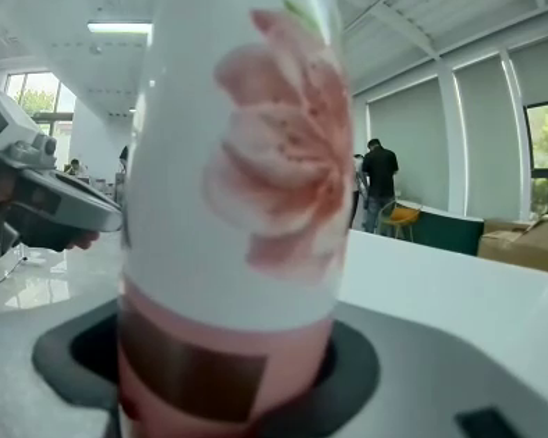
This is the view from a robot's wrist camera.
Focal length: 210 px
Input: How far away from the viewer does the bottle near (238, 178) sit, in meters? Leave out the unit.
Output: 0.096
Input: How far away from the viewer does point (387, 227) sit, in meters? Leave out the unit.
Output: 2.940
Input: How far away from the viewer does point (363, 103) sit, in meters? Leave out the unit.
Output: 3.681
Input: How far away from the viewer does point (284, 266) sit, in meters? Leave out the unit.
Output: 0.109
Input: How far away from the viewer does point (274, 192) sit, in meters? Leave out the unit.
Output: 0.102
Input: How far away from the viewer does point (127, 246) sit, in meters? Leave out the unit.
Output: 0.087
